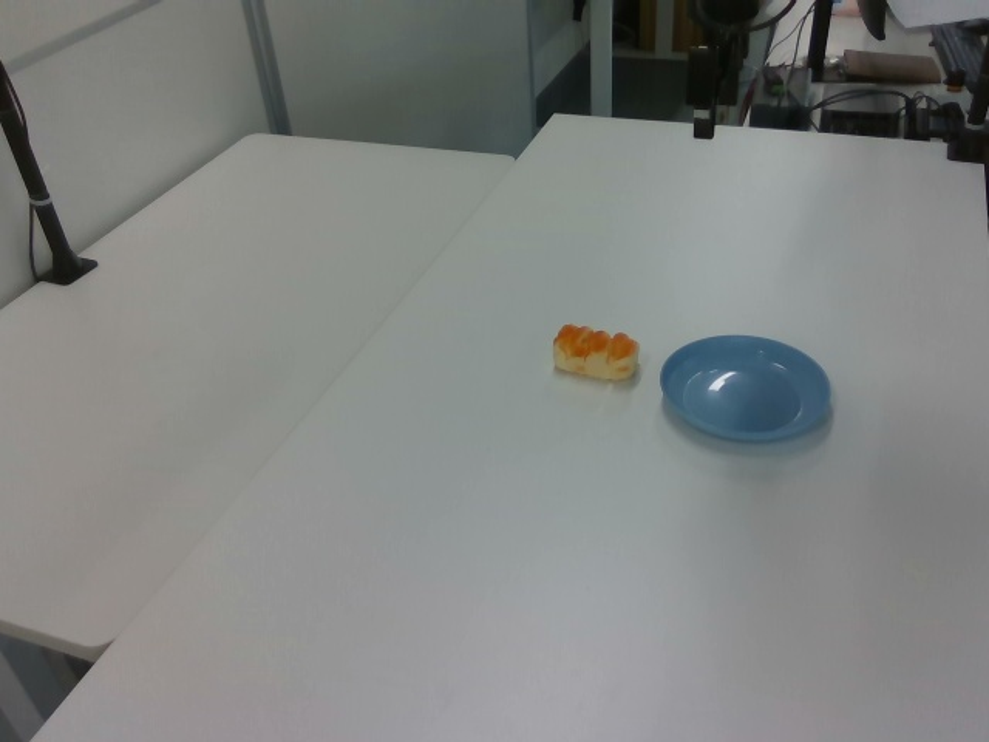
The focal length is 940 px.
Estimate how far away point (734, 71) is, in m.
1.05
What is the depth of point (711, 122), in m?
1.00
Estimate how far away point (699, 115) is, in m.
0.99
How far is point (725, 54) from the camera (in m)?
0.97
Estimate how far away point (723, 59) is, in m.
0.97
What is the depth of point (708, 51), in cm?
93.8
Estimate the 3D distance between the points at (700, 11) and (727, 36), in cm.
4.2
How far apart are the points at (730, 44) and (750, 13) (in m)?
0.04
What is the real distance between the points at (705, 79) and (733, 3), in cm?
7.6
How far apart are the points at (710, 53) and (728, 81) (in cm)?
13.2
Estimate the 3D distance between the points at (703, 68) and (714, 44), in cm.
3.3
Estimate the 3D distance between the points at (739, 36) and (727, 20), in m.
0.05
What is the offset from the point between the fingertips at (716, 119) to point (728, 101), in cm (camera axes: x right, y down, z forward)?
2.0, -2.8, 2.6
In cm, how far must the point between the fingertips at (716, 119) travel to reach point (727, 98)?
4.4
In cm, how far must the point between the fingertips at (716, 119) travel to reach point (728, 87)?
4.8
